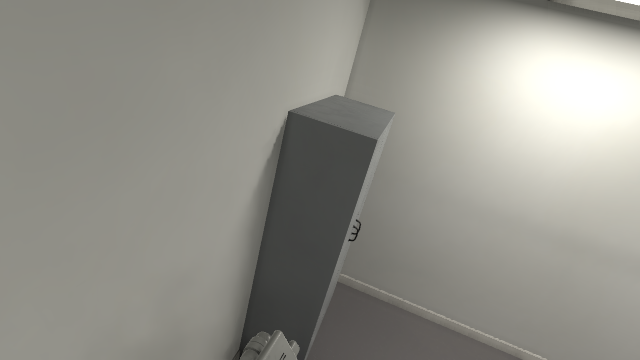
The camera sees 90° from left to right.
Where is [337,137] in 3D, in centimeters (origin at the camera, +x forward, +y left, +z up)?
(152.0, -8.2, 20.0)

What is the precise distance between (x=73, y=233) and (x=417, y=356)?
2.754 m

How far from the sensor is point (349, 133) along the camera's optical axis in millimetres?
1496

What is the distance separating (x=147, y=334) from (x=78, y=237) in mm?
542

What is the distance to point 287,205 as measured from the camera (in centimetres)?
172.7

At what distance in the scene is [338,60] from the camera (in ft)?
6.887

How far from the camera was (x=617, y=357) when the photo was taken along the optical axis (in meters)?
2.667

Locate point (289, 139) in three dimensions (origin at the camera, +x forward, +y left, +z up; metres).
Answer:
(1.598, 0.151, 0.200)

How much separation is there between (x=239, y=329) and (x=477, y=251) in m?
1.995

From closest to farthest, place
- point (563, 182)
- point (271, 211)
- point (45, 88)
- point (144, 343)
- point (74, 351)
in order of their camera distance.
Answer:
point (45, 88), point (74, 351), point (144, 343), point (271, 211), point (563, 182)

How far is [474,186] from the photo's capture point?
8.418ft

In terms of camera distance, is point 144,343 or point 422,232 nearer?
point 144,343

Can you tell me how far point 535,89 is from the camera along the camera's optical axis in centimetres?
223.3

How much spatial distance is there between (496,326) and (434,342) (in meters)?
0.593

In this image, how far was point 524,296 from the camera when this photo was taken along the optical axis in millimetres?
2736

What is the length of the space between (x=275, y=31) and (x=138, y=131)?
658 millimetres

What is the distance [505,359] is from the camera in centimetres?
286.9

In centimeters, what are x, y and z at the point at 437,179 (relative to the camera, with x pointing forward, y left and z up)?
(263.5, -95.9, 0.4)

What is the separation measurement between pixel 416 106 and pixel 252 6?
1805 millimetres

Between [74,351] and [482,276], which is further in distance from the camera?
[482,276]

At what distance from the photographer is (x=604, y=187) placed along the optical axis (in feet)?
7.544

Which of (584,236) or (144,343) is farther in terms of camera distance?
(584,236)

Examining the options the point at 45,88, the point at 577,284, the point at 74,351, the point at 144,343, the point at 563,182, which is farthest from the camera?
the point at 577,284
